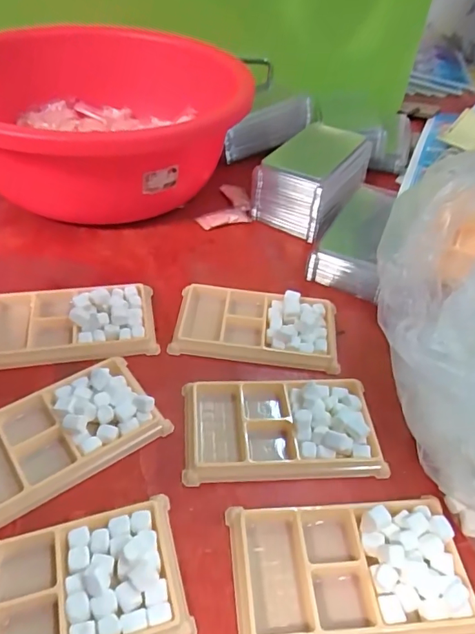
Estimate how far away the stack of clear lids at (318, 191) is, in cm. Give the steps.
Opposite edges: (346, 130), (270, 226)
True size ≈ 13.0 cm
Size in the image = √((346 - 270)² + (226 - 130)²) = 122 px
Focal length ≈ 480 px
Depth = focal length · true size / size in the image = 480 · 13.0 / 122 = 51.1 cm
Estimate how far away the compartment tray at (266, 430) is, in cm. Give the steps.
Opposite edges: (184, 435), (373, 427)
True size ≈ 13.2 cm
Size in the image = √((373 - 184)² + (435 - 427)²) = 189 px
Depth = focal length · true size / size in the image = 480 · 13.2 / 189 = 33.5 cm
